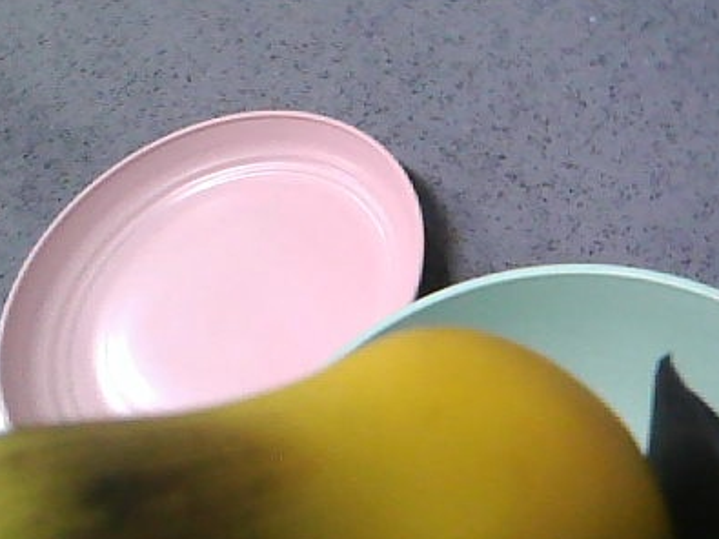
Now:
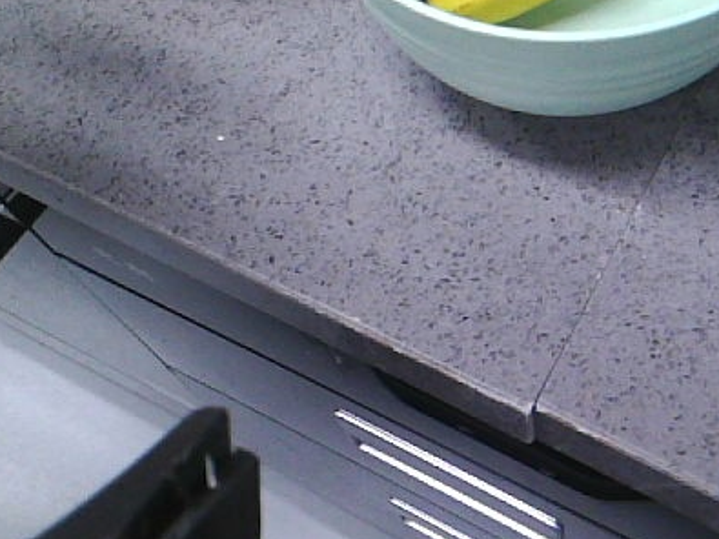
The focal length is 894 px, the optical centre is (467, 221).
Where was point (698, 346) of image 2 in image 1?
out of view
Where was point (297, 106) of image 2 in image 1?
out of view
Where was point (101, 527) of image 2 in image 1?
on the gripper
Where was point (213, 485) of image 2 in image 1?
on the gripper
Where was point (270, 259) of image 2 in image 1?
out of view
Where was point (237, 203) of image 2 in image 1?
out of view
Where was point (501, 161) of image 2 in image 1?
out of view
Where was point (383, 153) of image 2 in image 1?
out of view
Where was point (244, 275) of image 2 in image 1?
out of view
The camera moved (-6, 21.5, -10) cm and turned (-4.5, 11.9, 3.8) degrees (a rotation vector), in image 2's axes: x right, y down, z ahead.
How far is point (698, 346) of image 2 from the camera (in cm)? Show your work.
Match in image 1: out of view, so can't triangulate
Estimated depth ≈ 32.6 cm
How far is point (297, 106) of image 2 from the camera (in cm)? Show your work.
Match in image 1: out of view, so can't triangulate
Estimated depth ≈ 39.8 cm
